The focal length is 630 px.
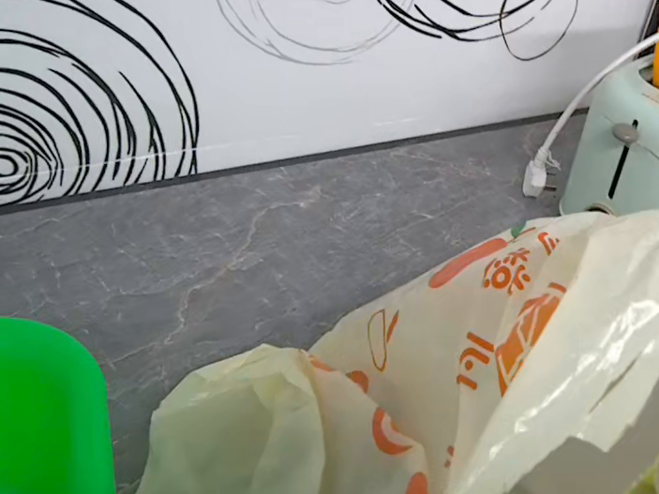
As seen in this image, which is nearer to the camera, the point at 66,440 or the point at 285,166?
the point at 66,440

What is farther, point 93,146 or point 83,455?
point 93,146

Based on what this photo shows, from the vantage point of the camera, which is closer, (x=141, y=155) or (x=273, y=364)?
(x=273, y=364)

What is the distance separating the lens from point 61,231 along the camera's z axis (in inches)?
23.65

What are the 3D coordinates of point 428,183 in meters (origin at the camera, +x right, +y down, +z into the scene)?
(0.105, -0.063, 0.669)

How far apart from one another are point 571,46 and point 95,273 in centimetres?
59.7

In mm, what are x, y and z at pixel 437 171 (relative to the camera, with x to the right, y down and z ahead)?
(118, -77, 689)

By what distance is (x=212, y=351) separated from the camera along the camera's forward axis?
20.21 inches

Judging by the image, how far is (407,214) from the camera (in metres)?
0.630

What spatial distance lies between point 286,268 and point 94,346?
0.459 ft

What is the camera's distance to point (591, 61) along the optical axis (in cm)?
81.9

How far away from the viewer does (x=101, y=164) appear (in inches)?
26.23

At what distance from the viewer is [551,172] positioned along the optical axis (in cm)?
64.9

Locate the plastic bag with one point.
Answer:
(623, 359)

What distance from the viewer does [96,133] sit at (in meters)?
0.649

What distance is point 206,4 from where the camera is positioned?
614mm

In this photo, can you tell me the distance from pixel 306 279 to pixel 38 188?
252 mm

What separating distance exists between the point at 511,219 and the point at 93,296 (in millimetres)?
359
